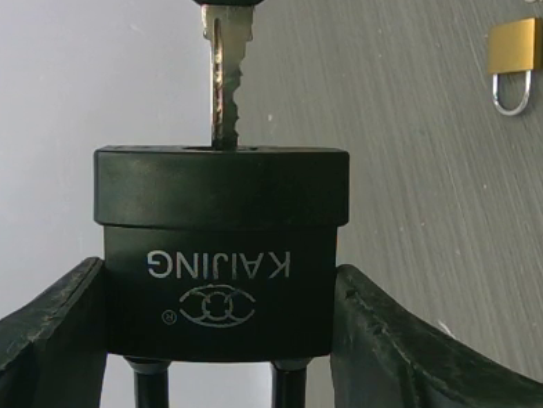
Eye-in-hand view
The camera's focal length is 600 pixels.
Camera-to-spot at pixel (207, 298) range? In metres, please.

0.128

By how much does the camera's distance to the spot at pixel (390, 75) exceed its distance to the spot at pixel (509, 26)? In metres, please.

0.127

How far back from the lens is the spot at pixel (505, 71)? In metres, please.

0.392

